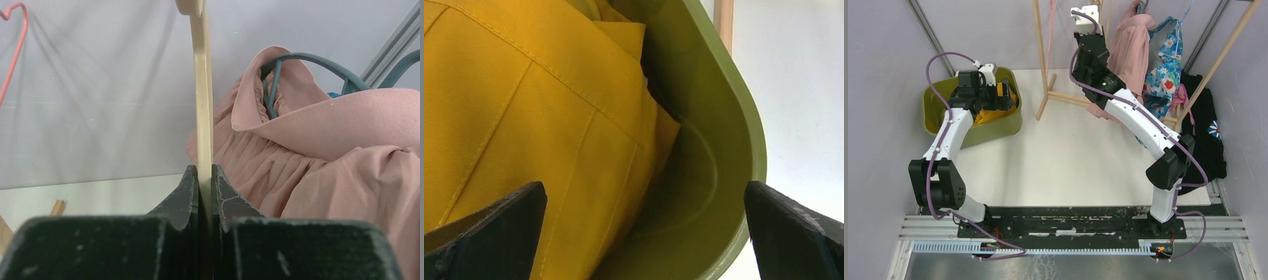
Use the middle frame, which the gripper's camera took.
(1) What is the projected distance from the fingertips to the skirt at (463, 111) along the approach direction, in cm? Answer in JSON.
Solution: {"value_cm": 2.5}
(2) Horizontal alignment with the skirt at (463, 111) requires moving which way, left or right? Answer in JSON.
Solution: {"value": "left"}
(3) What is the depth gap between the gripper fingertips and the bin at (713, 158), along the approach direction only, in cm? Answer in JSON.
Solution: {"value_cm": 5.3}
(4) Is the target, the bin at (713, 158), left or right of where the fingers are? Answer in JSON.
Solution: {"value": "right"}
